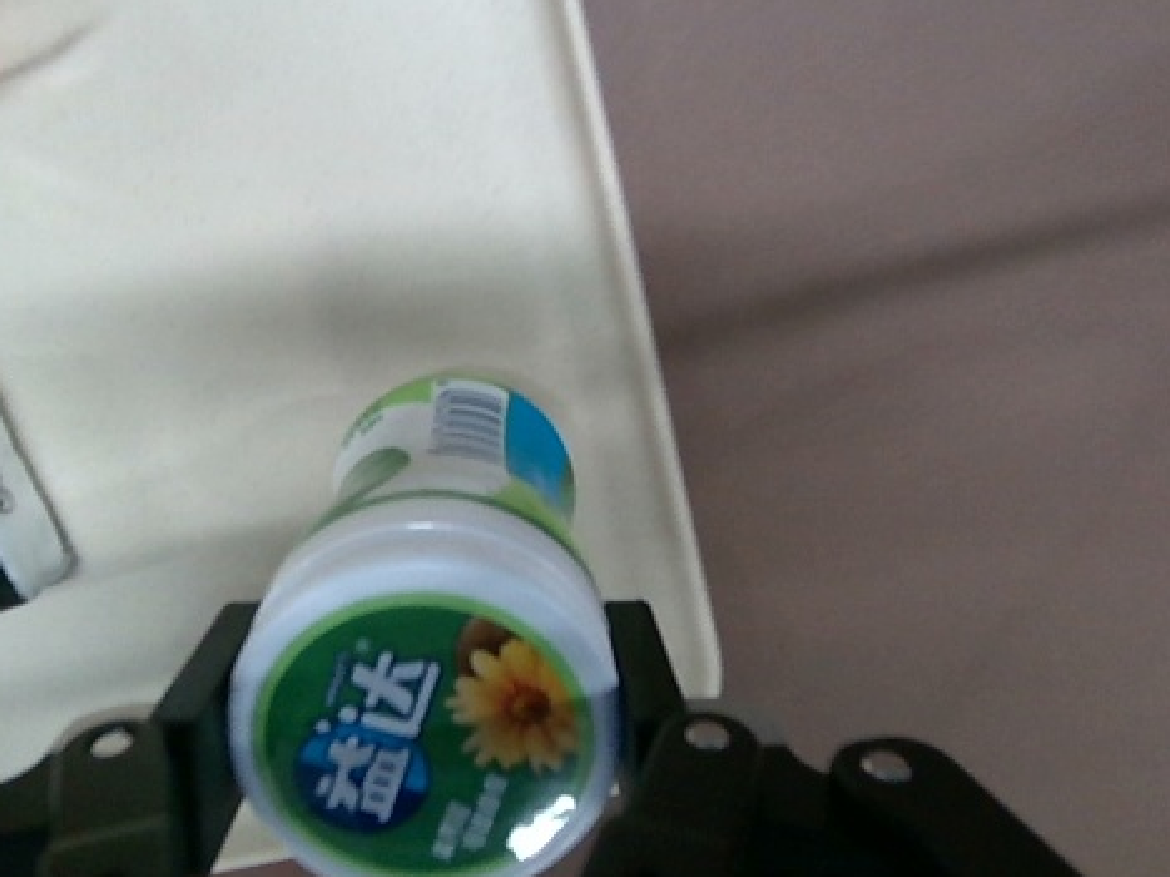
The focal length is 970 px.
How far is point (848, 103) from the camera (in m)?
0.21
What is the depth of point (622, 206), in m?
0.22
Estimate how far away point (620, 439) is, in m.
0.23
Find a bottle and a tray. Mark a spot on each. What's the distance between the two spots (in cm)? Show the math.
Bottle: pixel (424, 730), depth: about 12.7 cm
Tray: pixel (274, 166), depth: about 21.7 cm
Difference in the image plane: about 9.7 cm
Depth difference = 21.7 - 12.7 = 9.0 cm
Straight-line distance = sqrt(difference in the image plane^2 + depth difference^2) = sqrt(9.7^2 + 9.0^2) = 13.2 cm
